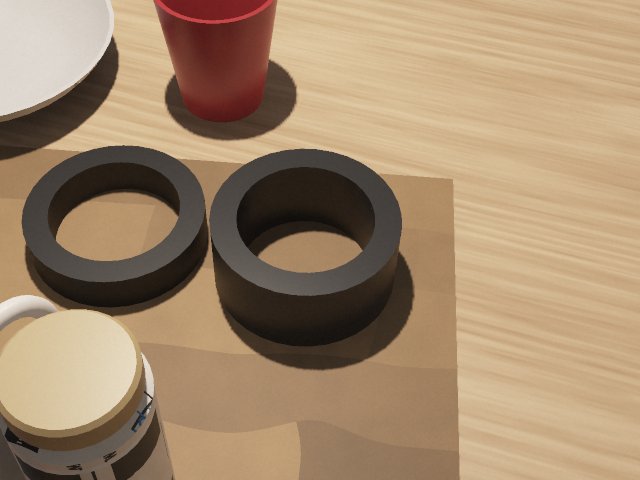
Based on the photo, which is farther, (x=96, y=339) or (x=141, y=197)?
(x=141, y=197)

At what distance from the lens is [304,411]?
0.482 meters

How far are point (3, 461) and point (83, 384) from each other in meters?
0.085

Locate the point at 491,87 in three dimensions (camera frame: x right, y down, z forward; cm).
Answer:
(12.1, -10.7, 64.8)

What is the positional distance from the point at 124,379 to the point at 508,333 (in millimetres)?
246

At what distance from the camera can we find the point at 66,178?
549 millimetres

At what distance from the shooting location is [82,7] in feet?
2.159

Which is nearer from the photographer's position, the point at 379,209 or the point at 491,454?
the point at 491,454

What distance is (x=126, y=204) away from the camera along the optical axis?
1.868 ft

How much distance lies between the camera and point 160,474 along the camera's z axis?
0.402 metres

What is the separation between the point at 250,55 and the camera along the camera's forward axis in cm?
57.4

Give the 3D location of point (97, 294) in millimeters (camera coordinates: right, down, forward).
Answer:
(-123, 30, 511)

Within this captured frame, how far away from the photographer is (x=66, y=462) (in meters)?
0.348

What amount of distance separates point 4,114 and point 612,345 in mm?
386

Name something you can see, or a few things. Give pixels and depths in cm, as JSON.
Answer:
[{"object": "jar", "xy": [81, 401], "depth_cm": 34.3}]

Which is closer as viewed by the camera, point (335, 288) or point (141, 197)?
point (335, 288)

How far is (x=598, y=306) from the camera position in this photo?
1.742ft

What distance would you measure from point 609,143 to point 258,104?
0.237 metres
